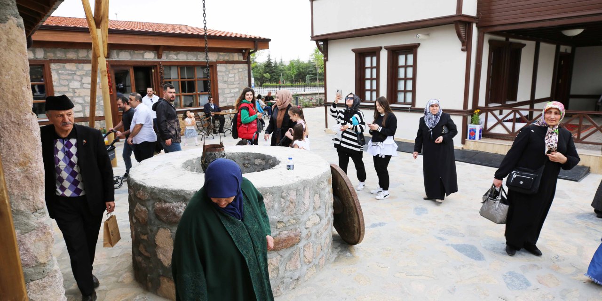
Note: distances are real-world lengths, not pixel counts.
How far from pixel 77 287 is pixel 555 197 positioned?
6398mm

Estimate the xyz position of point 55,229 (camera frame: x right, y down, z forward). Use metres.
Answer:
(-3.23, 1.04, 4.95)

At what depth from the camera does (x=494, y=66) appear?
9812 millimetres

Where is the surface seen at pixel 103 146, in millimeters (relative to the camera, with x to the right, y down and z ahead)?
(-1678, -38, 3188)

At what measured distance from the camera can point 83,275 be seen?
3.13 meters

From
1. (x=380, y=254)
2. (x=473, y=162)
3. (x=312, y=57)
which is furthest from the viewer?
(x=312, y=57)

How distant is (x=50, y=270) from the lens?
6.15ft

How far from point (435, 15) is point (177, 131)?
670 centimetres

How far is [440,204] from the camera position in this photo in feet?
18.3

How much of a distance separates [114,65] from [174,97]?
657 cm

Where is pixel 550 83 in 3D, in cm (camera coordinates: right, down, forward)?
(813, -219, 1227)

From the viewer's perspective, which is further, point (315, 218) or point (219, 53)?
point (219, 53)

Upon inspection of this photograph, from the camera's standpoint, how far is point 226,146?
495cm

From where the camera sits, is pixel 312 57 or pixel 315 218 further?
pixel 312 57

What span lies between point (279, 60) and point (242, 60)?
4602cm

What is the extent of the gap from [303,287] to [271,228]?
0.70 metres

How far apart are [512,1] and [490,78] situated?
1970 mm

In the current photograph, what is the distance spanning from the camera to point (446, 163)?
5.49 meters

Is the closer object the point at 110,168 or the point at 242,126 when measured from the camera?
the point at 110,168

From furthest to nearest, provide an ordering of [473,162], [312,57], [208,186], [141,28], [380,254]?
1. [312,57]
2. [141,28]
3. [473,162]
4. [380,254]
5. [208,186]

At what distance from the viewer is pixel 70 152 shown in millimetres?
3047

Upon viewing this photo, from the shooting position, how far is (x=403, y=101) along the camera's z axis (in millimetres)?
10562

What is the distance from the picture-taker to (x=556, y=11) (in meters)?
7.85
